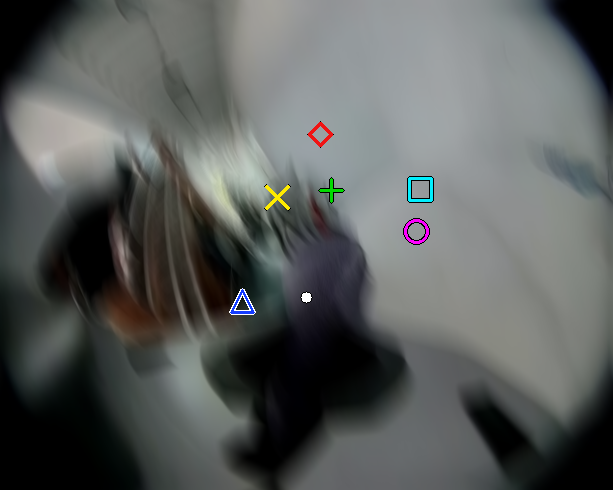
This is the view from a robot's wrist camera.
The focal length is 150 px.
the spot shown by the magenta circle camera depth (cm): 15.4
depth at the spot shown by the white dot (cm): 9.0
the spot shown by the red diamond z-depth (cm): 80.5
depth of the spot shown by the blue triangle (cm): 145.5
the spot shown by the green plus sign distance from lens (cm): 118.5
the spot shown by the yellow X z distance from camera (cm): 152.4
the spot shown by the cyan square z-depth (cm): 20.2
